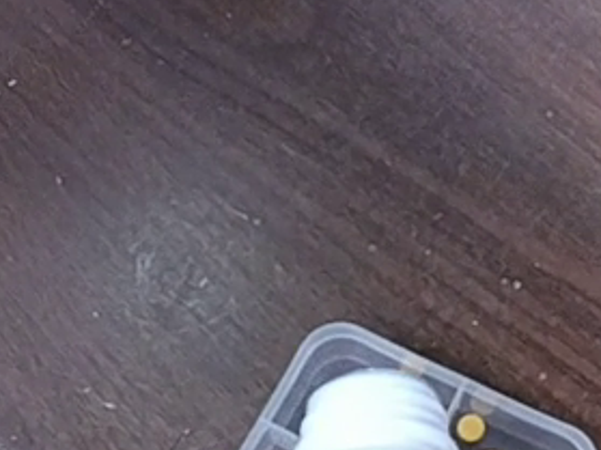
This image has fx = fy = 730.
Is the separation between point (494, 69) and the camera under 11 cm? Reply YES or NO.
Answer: NO
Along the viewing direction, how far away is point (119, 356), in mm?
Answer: Roughly 166 mm from the viewpoint.
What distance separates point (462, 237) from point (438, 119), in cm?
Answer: I get 3.6 cm.
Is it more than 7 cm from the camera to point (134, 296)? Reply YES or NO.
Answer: YES
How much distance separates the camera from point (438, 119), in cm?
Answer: Depth: 19.0 cm.
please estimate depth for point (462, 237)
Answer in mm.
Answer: Depth: 172 mm.
